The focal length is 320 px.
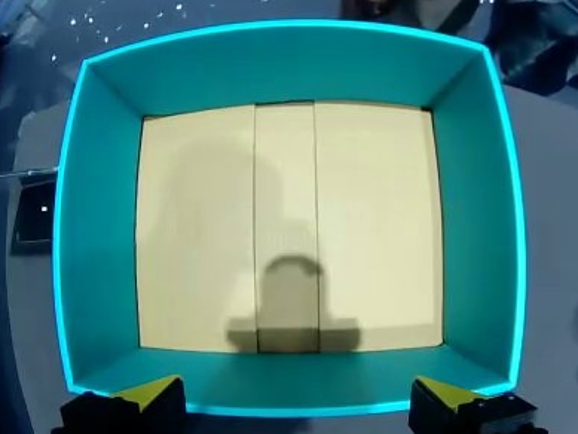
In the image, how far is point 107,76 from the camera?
25.6 cm

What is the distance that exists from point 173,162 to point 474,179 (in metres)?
0.32

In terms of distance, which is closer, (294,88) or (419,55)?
(419,55)

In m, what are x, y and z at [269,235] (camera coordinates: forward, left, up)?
(0.334, 0.021, -0.019)

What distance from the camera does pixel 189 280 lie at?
0.33m

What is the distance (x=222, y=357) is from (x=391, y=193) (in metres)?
0.25

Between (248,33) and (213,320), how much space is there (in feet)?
0.94

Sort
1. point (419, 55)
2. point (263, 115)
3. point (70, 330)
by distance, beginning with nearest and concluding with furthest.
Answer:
point (70, 330), point (419, 55), point (263, 115)

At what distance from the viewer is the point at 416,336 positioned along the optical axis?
12.25 inches

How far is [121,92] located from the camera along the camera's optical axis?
0.29 m

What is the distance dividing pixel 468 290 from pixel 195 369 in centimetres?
27.4

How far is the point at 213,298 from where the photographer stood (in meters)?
0.33

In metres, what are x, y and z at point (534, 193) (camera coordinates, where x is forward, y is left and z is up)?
(0.336, -0.331, 0.047)

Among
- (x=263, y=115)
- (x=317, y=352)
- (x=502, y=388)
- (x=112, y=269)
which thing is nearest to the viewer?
(x=502, y=388)

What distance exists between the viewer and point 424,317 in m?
0.32

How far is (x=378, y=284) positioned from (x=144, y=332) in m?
0.27

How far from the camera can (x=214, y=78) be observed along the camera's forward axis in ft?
0.96

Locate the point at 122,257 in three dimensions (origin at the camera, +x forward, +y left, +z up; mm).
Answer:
(310, 183, -38)

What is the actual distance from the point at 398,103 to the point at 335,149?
0.10 meters

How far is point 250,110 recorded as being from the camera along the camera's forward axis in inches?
13.91

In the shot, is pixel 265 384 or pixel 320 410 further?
pixel 265 384

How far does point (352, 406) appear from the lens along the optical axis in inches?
7.02

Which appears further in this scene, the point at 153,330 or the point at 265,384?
the point at 153,330
